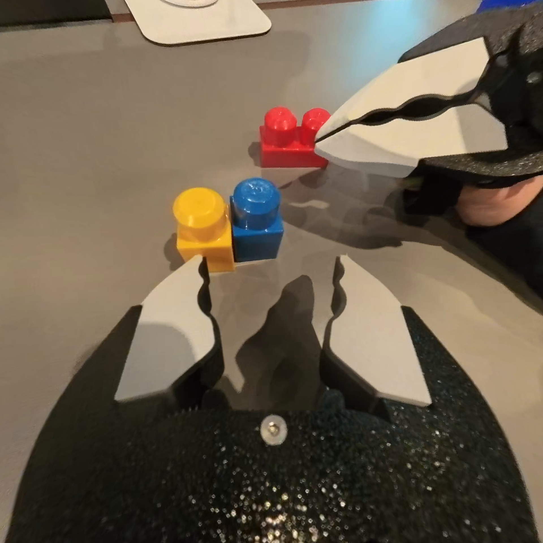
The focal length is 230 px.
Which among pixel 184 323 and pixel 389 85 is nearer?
pixel 184 323

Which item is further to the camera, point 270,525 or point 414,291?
point 414,291

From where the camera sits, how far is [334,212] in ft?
0.657

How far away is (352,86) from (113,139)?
0.274 metres

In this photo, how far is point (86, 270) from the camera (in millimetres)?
158

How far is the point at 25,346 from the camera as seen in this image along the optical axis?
0.446 ft

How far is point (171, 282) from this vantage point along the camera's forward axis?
10.1cm

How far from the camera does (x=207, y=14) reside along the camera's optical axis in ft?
0.993

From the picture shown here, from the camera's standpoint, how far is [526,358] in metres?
0.165

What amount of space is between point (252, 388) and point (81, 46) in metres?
0.397

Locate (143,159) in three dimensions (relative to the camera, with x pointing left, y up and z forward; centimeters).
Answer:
(11.3, 9.9, 20.2)

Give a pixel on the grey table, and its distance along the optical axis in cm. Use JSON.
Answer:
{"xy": [103, 147], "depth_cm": 20.2}

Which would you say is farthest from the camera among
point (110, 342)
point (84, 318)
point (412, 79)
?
point (84, 318)

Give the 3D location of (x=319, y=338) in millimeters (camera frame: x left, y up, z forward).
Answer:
(-33, -46, 156)

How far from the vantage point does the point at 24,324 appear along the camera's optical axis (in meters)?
0.140

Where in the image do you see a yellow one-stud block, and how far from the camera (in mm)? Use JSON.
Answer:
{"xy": [202, 232], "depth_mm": 121}

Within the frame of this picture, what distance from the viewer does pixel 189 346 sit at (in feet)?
0.237

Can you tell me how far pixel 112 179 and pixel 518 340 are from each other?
13.49 inches

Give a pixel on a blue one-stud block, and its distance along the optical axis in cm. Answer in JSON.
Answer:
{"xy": [257, 221], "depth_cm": 13.1}

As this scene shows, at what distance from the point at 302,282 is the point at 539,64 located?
16.3cm

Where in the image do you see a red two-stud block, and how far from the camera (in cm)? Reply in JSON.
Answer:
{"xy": [289, 139], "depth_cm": 19.4}
